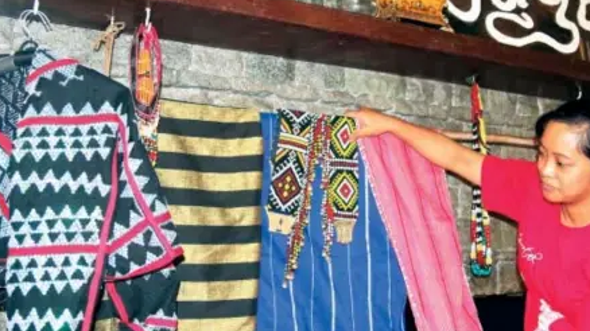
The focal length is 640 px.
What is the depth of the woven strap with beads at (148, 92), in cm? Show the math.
Edge pixels: (149, 22), (149, 159)
True span ~ 34.1 cm
Span in pixels = 159 - 22 = 137 px
Depth = focal length * true span / span in pixels = 640 * 34.1 / 137 = 159.3 cm
